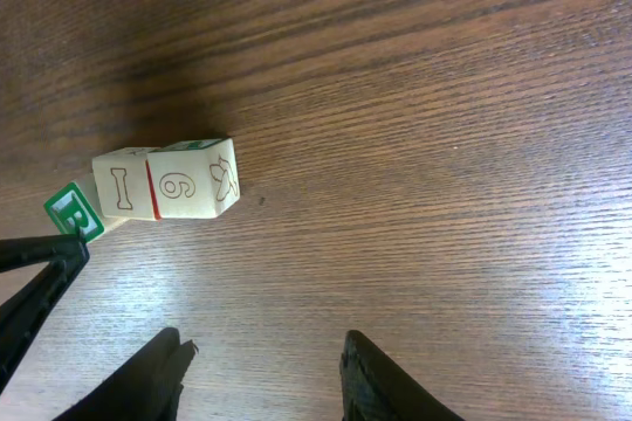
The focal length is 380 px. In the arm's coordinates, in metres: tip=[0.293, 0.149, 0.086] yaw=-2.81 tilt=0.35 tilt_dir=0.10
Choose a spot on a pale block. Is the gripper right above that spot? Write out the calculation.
Pale block: pixel (191, 165)
Going straight down, the gripper lands at: (327, 217)
Gap right in the picture: about -0.053 m
Gap up in the picture: about 0.028 m
Picture right, in the arm's axes = (cos(yaw), sin(yaw)) = (cos(-2.81), sin(-2.81)) = (-0.946, -0.326)
Picture up, in the arm's axes = (-sin(yaw), cos(yaw)) = (0.326, -0.946)
Move = gap right * picture right + gap up * picture up = -0.053 * (-0.946, -0.326) + 0.028 * (0.326, -0.946) = (0.059, -0.009) m
Goal = tip + move = (0.293, 0.149) + (0.059, -0.009) = (0.352, 0.140) m
Distance to move = sqrt(0.059^2 + (-0.009)^2) = 0.060 m
Lined up (within 0.02 m)? 0.060 >= 0.02, so no
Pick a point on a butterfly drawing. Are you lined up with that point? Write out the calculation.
Butterfly drawing: pixel (222, 174)
Going straight down, the gripper lands at: (327, 217)
Gap right in the picture: about -0.044 m
Gap up in the picture: about 0.022 m
Picture right, in the arm's axes = (cos(yaw), sin(yaw)) = (cos(-2.81), sin(-2.81)) = (-0.946, -0.326)
Picture up, in the arm's axes = (-sin(yaw), cos(yaw)) = (0.326, -0.946)
Move = gap right * picture right + gap up * picture up = -0.044 * (-0.946, -0.326) + 0.022 * (0.326, -0.946) = (0.049, -0.006) m
Goal = tip + move = (0.293, 0.149) + (0.049, -0.006) = (0.342, 0.143) m
Distance to move = sqrt(0.049^2 + (-0.006)^2) = 0.049 m
Lined up (within 0.02 m)? 0.049 >= 0.02, so no
